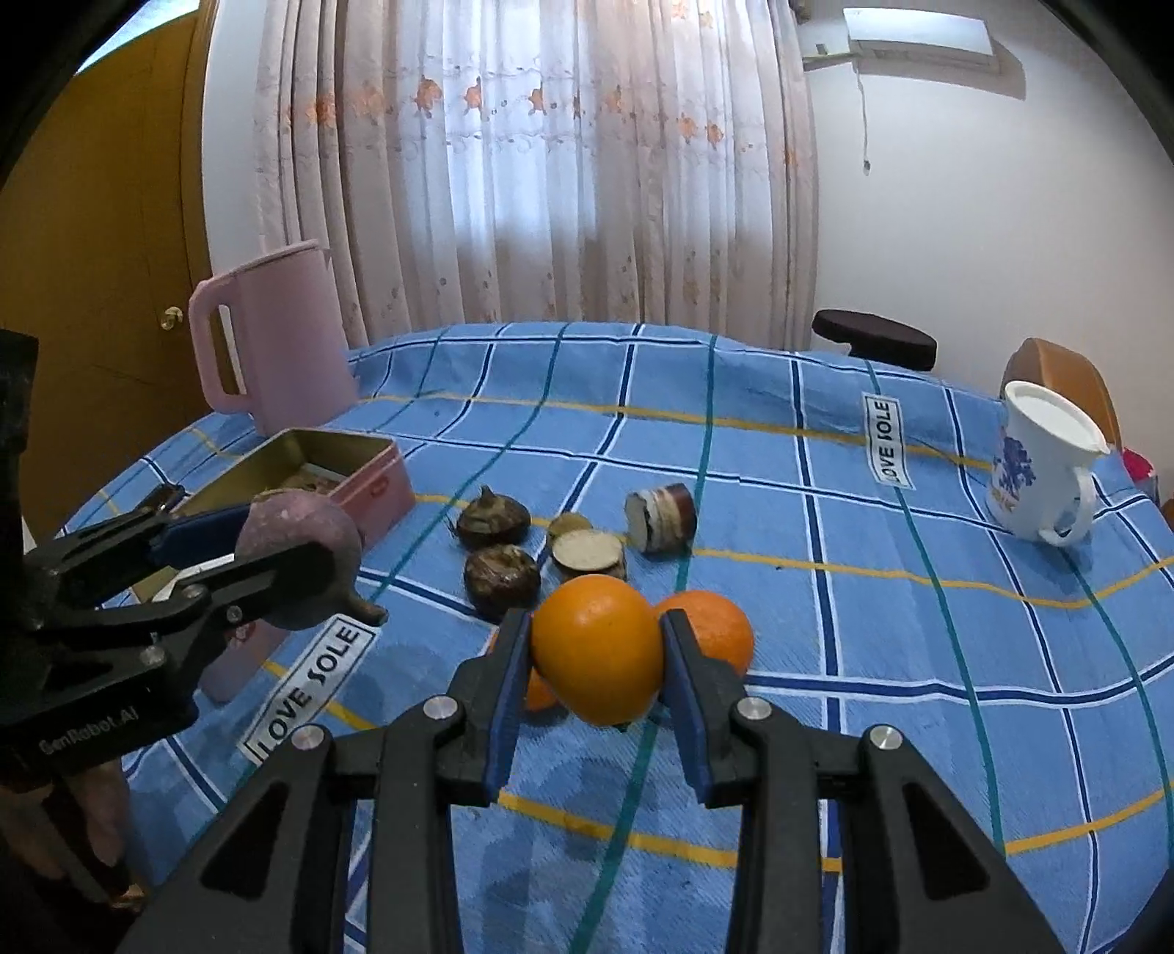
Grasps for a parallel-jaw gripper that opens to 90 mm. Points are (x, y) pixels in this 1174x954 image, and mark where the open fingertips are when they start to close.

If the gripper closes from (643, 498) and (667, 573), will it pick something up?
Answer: Yes

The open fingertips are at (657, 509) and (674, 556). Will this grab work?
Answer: Yes

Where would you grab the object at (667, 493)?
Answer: [[604, 525], [712, 531]]

